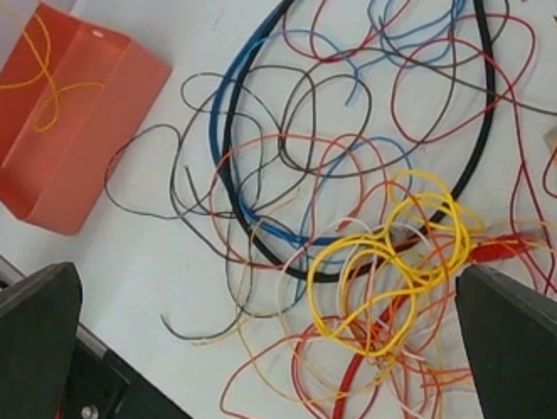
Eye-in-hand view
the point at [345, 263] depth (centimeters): 45.6
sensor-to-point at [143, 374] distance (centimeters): 53.7
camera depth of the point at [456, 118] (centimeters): 45.6
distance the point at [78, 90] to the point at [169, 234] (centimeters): 23.7
